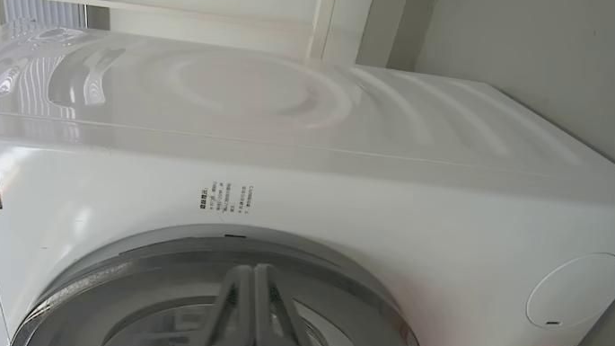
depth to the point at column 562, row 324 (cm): 52
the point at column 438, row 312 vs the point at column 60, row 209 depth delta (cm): 11
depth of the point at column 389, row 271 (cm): 45
